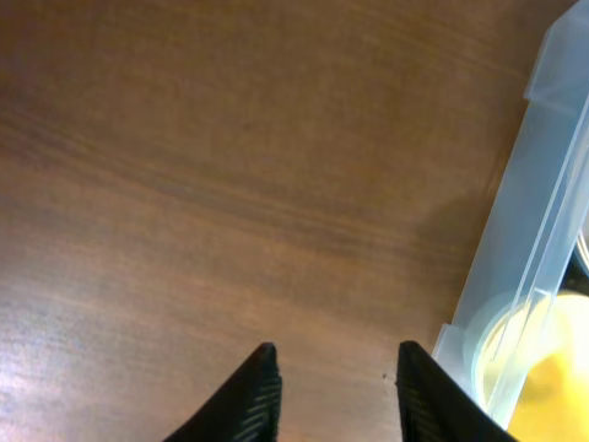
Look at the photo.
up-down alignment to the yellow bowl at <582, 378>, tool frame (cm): 17.5 down
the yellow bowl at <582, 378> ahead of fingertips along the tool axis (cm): 15.4
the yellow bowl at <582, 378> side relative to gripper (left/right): right
